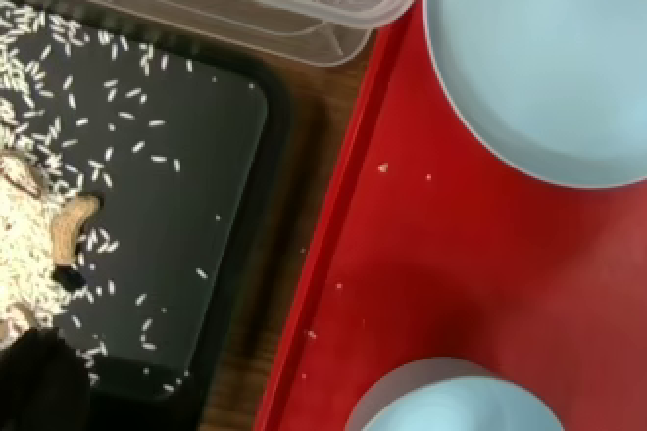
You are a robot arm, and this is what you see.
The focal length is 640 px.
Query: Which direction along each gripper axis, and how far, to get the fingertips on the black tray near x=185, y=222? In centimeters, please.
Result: 9.7 cm left / 9.6 cm down / 18.3 cm forward
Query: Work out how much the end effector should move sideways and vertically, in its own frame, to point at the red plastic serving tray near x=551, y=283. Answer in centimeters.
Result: 8.9 cm right / 15.1 cm down
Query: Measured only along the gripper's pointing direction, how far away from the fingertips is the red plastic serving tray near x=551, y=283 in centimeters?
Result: 20.7 cm
